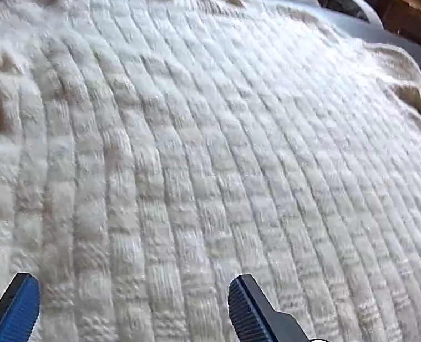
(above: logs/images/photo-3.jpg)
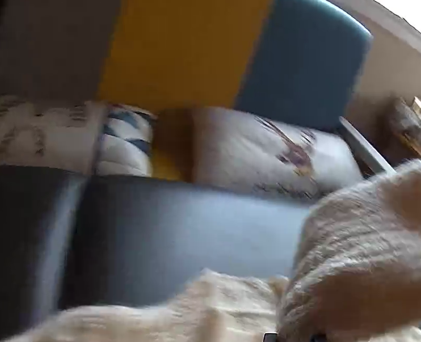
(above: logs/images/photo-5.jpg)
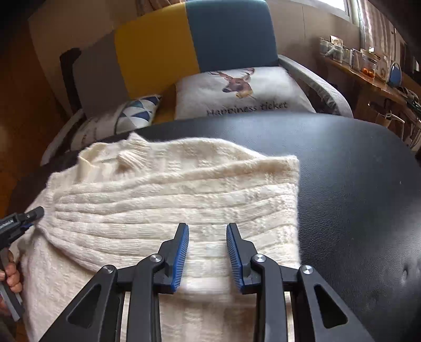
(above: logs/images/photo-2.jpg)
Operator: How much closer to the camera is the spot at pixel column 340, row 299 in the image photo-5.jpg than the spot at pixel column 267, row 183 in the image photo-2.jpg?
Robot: 4.7 cm.
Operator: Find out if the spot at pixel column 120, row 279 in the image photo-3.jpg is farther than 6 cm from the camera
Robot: Yes.
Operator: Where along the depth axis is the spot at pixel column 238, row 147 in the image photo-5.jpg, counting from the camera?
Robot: 79.3 cm.
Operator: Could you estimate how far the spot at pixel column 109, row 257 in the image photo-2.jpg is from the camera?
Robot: 13.0 cm.
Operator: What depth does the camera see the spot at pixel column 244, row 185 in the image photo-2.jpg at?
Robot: 15.4 cm.
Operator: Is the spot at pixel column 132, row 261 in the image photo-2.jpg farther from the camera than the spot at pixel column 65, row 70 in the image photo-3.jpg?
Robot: No.
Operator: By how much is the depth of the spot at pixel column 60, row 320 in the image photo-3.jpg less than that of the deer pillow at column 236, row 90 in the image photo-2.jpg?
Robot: 35.9 cm.
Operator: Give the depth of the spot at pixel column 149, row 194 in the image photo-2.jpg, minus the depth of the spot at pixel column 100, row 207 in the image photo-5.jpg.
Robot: -21.1 cm.
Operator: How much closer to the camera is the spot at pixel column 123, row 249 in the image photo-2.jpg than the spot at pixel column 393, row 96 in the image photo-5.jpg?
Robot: 120.2 cm.
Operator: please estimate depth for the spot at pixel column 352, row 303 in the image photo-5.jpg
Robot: 10.0 cm.
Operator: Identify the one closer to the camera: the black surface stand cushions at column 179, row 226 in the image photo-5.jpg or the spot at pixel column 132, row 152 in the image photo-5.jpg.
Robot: The black surface stand cushions at column 179, row 226 in the image photo-5.jpg.
